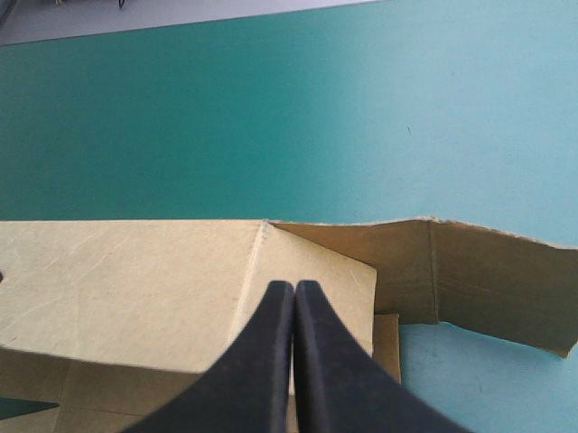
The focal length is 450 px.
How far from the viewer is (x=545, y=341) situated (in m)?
0.354

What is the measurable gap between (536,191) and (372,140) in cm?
17.2

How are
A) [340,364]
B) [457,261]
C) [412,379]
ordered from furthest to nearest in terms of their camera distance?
[412,379], [457,261], [340,364]

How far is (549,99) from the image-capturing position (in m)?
0.465

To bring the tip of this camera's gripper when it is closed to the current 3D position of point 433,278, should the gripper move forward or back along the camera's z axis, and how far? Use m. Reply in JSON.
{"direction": "forward", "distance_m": 0.194}

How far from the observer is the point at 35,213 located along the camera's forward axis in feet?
2.017

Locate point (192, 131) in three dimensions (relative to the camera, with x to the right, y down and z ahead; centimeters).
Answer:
(-12.7, -8.6, 59.7)

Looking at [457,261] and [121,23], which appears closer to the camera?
[457,261]

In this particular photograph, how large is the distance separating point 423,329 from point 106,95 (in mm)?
561

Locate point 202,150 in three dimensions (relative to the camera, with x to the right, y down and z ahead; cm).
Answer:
(-11.0, -5.9, 57.8)

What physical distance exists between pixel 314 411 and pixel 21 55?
3.049ft

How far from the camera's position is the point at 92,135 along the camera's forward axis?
653mm

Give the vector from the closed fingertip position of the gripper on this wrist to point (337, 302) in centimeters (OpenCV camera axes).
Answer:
(3.0, 3.7, 16.4)

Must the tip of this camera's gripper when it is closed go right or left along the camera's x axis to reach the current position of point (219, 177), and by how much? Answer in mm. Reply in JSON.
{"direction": "left", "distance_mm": 86}

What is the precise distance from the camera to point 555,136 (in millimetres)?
446

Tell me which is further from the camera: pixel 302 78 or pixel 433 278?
pixel 302 78

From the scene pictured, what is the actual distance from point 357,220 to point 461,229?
21.7cm

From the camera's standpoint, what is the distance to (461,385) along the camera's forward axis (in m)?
0.372

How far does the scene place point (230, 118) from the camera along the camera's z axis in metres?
0.588

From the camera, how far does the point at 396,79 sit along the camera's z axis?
53.6cm

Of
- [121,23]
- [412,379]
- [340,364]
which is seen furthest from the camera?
[121,23]

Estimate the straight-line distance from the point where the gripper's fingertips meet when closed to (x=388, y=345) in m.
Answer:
0.292

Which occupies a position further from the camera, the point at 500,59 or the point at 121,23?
the point at 121,23

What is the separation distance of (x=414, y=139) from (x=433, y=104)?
1.97 inches

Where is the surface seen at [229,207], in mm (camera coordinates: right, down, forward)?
(-68, 15, 524)

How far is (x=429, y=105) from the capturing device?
50.6 centimetres

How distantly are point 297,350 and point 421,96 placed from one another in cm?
46.6
